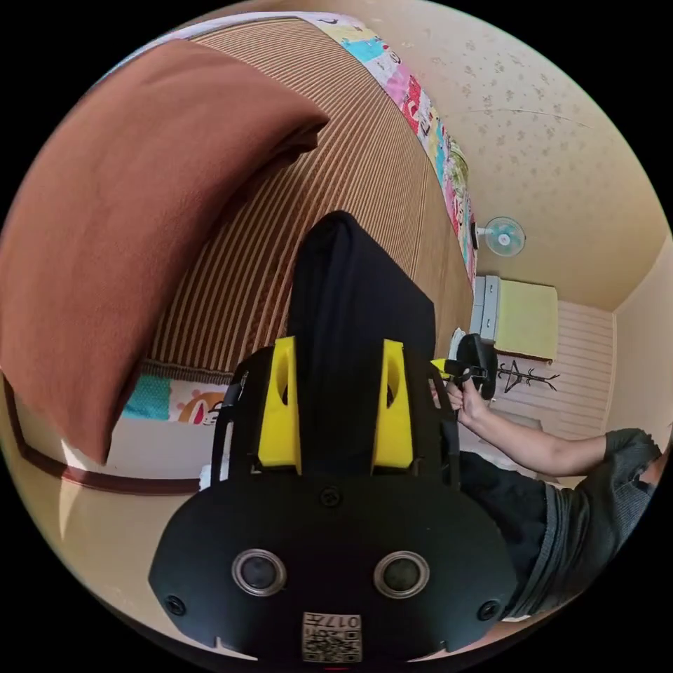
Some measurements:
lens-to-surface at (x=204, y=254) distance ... 14.7 centimeters.
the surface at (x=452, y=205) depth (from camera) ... 79.7 centimeters.
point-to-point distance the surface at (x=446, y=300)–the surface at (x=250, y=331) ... 85.9 centimeters.
